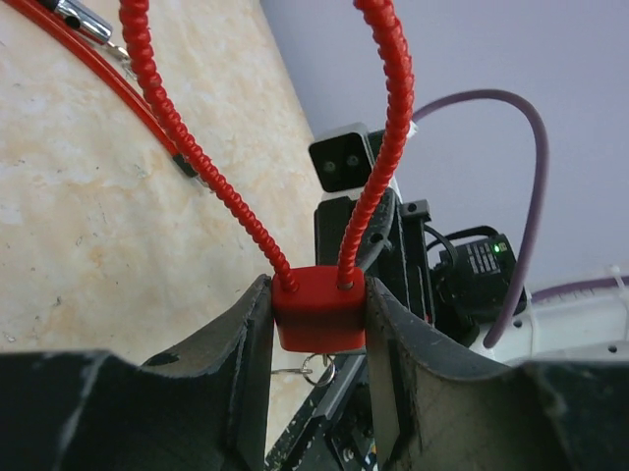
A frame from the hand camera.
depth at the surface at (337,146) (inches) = 10.8
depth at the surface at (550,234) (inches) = 26.0
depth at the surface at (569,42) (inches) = 23.8
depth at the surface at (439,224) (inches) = 28.4
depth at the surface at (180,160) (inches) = 14.0
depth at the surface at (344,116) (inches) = 29.5
